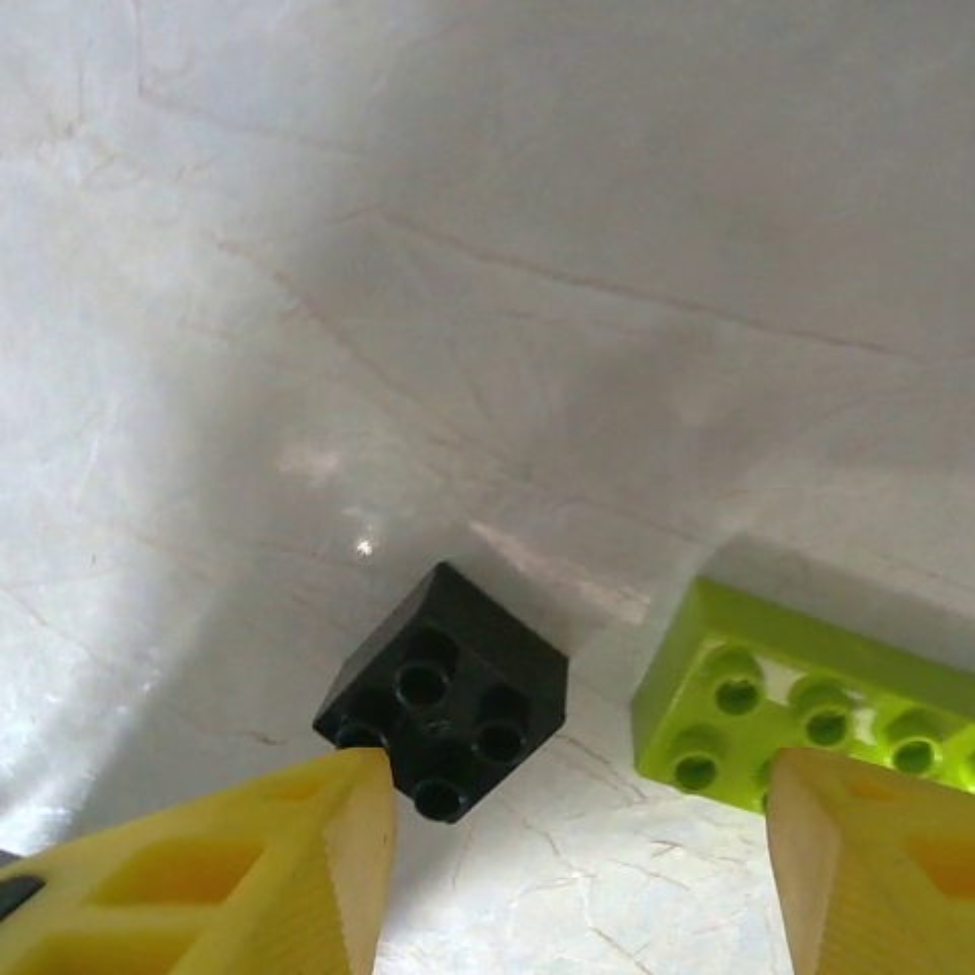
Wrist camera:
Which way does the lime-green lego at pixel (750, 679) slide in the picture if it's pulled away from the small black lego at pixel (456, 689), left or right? Right
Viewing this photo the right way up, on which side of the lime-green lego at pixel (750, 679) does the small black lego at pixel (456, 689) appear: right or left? Left
